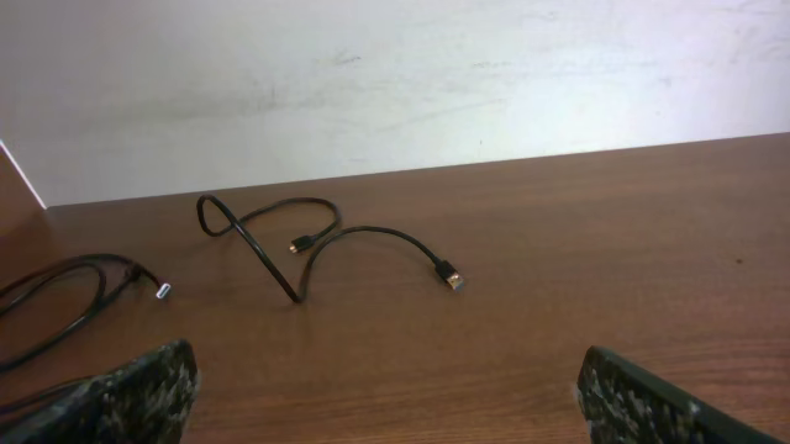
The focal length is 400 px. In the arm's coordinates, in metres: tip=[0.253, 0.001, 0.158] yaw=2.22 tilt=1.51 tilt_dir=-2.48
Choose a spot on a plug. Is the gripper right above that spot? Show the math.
Plug: at (446, 270)
Spot straight below the gripper: below the image
Error right in the image: about 0.030 m
Error up in the image: about 0.246 m
Image right, in the arm's axes = (cos(yaw), sin(yaw)) = (cos(2.22), sin(2.22)) = (-0.605, 0.797)
Image up, in the arm's axes = (-sin(yaw), cos(yaw)) = (-0.797, -0.605)
Move = error right * image right + error up * image up = 0.030 * (-0.605, 0.797) + 0.246 * (-0.797, -0.605) = (-0.214, -0.125) m
Goal = tip + move = (0.253, 0.001) + (-0.214, -0.125) = (0.039, -0.124) m
Distance to move = sqrt((-0.214)^2 + (-0.125)^2) = 0.248 m
Lined up (within 0.02 m)? 0.248 >= 0.02, so no
